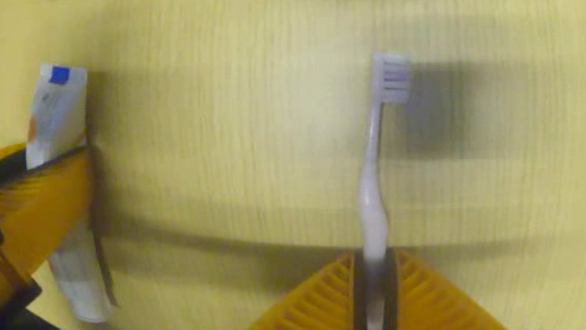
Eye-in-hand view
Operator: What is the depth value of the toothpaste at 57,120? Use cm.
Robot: 15.5 cm
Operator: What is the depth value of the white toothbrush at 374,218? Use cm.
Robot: 15.7 cm
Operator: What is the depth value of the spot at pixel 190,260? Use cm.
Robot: 19.6 cm
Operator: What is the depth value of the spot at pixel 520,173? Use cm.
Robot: 14.4 cm
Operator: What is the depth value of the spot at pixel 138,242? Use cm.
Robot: 20.3 cm
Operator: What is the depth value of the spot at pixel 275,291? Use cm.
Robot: 18.7 cm
